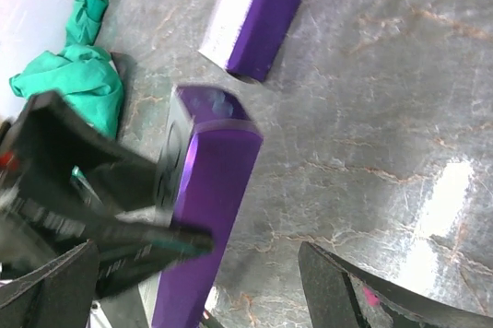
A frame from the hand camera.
tool tip to the green cloth at 82,73, distance please
In metres, please. Round it. Reply in plain English.
Answer: Measured at the fingertips, my distance to the green cloth at 82,73 is 0.42 m.
